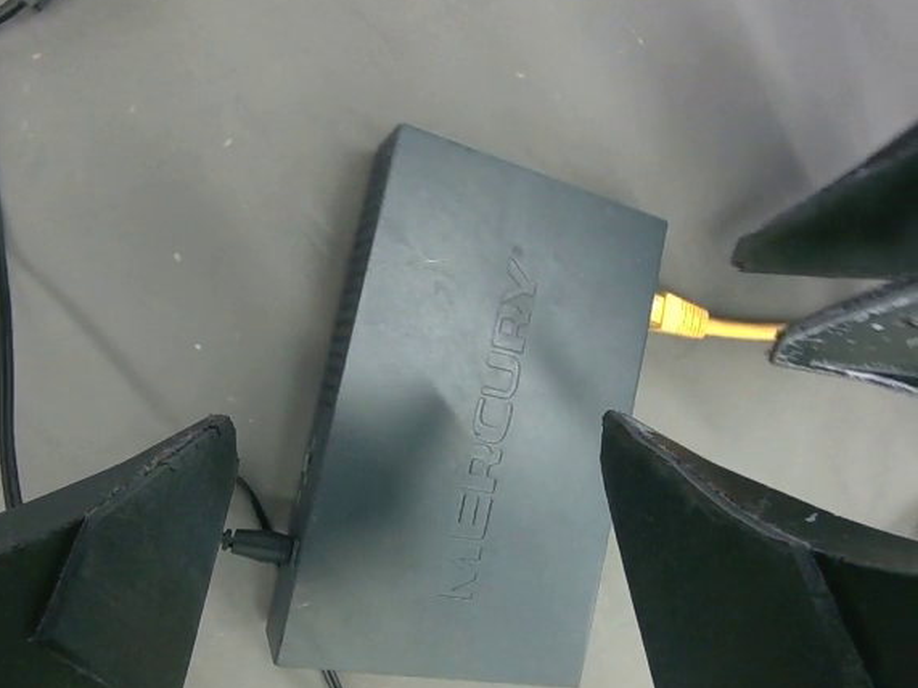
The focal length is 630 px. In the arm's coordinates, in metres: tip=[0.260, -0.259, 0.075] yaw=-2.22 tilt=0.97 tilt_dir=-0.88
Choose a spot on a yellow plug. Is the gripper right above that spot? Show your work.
Yellow plug: pixel (677, 315)
Going straight down, the gripper lands at: (382, 423)
Gap right in the image ≈ 0.113 m
Gap up in the image ≈ 0.035 m
Image right, in the arm's axes = (cos(yaw), sin(yaw)) = (cos(-2.22), sin(-2.22)) = (-0.605, -0.797)
Image up, in the arm's axes = (-sin(yaw), cos(yaw)) = (0.797, -0.605)
Move = gap right · image right + gap up · image up = 0.113 · (-0.605, -0.797) + 0.035 · (0.797, -0.605) = (-0.040, -0.111) m
Target = tip + move = (0.260, -0.259) + (-0.040, -0.111) = (0.220, -0.370) m
Length of the move = √((-0.040)² + (-0.111)²) = 0.118 m
Lined up (within 0.02 m)? 0.118 ≥ 0.02, so no
